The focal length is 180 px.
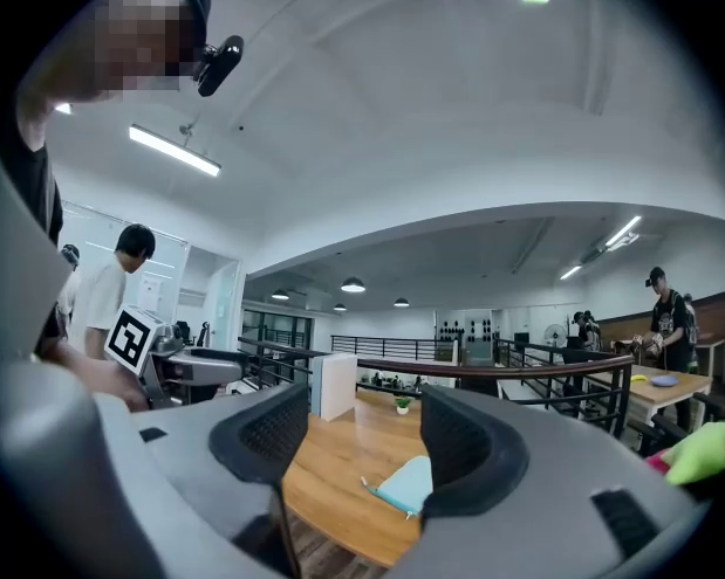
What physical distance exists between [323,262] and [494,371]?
4.859m

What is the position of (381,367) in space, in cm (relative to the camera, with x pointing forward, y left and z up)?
(134.0, -14.9, -62.9)

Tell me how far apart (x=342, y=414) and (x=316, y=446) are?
30.9cm

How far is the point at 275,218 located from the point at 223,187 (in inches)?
40.98

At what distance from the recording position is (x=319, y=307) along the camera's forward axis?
6.245m

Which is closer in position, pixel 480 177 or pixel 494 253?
pixel 480 177

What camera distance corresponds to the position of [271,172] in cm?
235.9

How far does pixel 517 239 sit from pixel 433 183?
332.4 centimetres

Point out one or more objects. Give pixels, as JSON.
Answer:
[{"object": "pouch", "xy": [405, 482]}]

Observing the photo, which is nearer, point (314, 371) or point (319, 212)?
point (314, 371)

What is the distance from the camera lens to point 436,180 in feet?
4.611

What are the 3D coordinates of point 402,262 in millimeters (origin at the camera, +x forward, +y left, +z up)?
(4942, -1129, 769)

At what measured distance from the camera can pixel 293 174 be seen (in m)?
2.454

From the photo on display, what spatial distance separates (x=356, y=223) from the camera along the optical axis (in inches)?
68.79

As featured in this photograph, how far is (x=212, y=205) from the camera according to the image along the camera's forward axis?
7.538ft

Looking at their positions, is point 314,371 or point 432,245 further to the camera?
point 432,245

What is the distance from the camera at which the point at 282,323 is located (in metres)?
6.315

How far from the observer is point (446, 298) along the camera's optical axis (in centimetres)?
539.6
